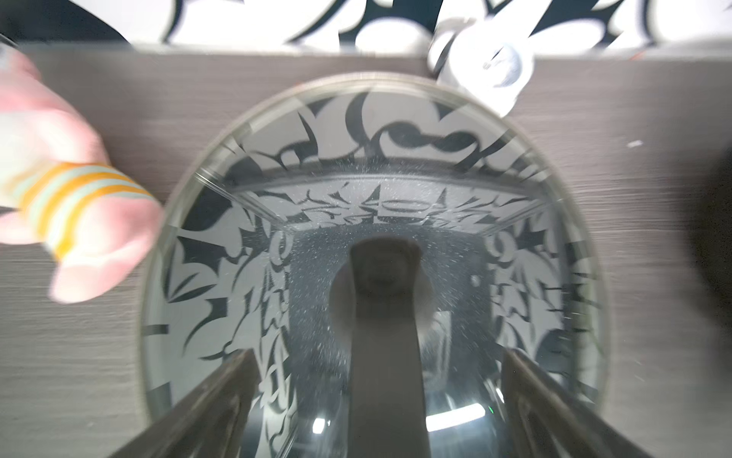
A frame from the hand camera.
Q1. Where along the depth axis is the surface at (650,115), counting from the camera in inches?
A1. 12.5 inches.

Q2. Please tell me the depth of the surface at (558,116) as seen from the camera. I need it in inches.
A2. 12.3 inches.

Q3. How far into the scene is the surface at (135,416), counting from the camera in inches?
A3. 9.2 inches.

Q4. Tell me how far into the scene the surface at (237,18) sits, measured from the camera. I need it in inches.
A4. 11.1 inches.

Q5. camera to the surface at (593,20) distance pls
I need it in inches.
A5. 12.0 inches.

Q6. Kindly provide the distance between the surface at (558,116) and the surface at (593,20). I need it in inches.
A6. 4.4 inches.

